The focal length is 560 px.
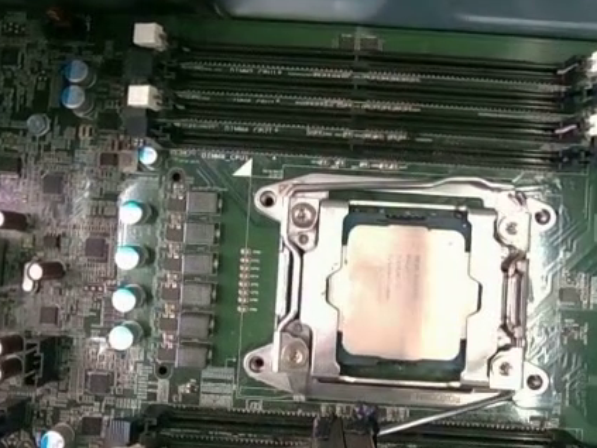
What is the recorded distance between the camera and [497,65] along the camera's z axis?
191mm

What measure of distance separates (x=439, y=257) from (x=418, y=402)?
4.9 cm

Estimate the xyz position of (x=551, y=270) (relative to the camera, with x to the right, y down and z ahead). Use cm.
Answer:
(8.7, 1.6, 19.1)

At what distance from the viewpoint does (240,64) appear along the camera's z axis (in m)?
0.195

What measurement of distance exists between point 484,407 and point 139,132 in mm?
146

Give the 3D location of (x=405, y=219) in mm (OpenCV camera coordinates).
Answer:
(36, -1, 187)

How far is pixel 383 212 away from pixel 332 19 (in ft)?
0.232

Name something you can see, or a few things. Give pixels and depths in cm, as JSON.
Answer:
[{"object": "cpu", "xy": [404, 287], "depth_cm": 18.4}, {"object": "bright metal socket bracket", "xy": [306, 300], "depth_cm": 18.7}, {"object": "green motherboard", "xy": [226, 300], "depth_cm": 19.3}]

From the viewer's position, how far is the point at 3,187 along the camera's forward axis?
19.7 centimetres

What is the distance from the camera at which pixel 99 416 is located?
0.193 metres

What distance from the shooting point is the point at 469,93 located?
0.626ft

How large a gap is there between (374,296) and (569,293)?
6.9cm

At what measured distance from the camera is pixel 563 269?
0.627ft

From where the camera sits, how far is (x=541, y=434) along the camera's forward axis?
0.610ft

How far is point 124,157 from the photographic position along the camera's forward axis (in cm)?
19.4
